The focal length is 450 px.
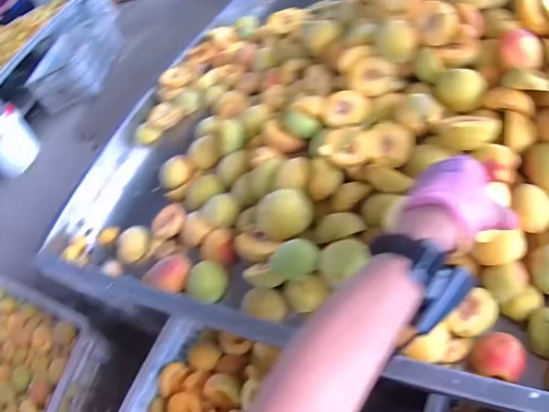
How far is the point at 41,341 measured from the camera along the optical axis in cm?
90.4

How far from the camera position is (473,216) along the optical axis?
1.169ft

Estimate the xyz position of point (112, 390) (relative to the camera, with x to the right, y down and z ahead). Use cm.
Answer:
(-38.1, 39.1, 89.9)

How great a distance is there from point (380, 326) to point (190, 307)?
30.9 cm

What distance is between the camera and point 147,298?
0.594m

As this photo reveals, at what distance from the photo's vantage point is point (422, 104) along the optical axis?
1.791ft

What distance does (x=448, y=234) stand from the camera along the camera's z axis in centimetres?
33.9

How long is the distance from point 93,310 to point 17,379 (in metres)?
0.326

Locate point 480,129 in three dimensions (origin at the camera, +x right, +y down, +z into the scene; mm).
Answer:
(245, -102, 499)

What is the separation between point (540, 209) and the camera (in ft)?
1.509

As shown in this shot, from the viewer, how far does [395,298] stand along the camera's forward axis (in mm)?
320

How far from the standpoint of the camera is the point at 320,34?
0.707 m

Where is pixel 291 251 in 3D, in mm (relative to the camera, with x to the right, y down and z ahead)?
(21, 55, 533)

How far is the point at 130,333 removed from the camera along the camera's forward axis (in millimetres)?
975
